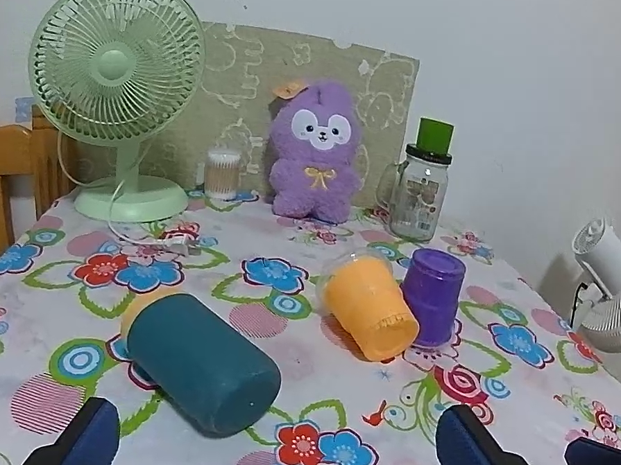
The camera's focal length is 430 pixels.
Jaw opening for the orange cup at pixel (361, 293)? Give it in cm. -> 5.9 cm.
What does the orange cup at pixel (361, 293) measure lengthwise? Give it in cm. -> 9.6 cm.
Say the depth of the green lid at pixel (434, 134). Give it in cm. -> 56.1 cm.
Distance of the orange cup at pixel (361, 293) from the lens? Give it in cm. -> 35.3 cm.
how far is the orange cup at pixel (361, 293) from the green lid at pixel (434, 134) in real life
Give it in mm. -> 346 mm.
